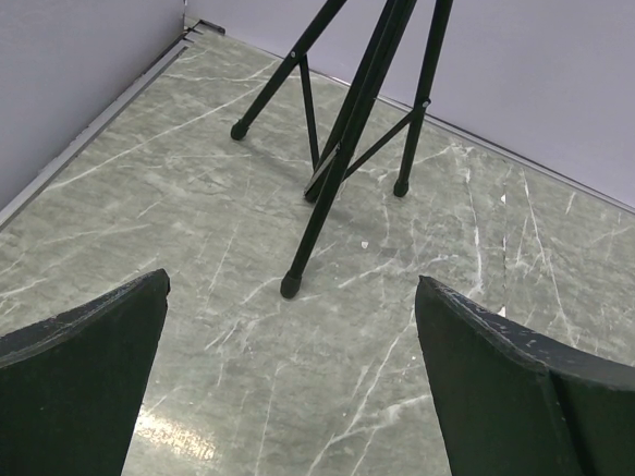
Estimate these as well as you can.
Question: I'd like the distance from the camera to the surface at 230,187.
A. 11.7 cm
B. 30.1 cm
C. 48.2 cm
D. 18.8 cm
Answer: C. 48.2 cm

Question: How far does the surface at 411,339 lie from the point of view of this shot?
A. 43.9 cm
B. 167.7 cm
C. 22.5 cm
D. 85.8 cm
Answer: A. 43.9 cm

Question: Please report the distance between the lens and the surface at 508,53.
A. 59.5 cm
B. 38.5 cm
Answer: A. 59.5 cm

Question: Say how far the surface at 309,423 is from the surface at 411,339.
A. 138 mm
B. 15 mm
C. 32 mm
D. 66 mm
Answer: A. 138 mm

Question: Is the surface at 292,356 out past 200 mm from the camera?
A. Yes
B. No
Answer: A. Yes

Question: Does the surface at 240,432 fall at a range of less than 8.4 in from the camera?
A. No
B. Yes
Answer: A. No

